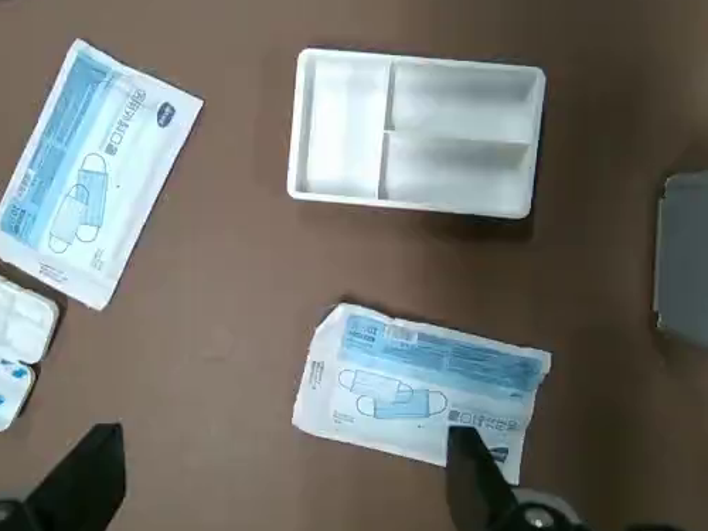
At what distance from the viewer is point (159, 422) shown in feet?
1.912

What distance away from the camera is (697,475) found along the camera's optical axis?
60.0cm

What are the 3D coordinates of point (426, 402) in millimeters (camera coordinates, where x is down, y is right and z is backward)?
(141, 74, -573)

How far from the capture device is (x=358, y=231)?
569 millimetres

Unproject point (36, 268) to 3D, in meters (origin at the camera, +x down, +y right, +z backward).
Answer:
(0.003, -0.335, -0.556)

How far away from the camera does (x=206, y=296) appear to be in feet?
1.874

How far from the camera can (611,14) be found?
0.554m

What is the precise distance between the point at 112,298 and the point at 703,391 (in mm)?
625

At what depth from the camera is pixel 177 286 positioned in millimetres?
569

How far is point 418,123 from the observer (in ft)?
1.837

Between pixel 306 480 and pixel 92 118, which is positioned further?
pixel 306 480

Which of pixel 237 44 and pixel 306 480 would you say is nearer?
pixel 237 44

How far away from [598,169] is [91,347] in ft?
1.839

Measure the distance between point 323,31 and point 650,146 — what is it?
34.9 centimetres

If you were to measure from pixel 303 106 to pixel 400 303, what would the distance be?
0.222 metres

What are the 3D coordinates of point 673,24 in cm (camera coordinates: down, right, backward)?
(-23.8, 31.5, -55.6)

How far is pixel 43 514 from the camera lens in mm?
102

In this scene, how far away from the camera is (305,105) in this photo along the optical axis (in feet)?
1.761

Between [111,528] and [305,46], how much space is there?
561 millimetres

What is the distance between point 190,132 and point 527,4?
0.362 meters
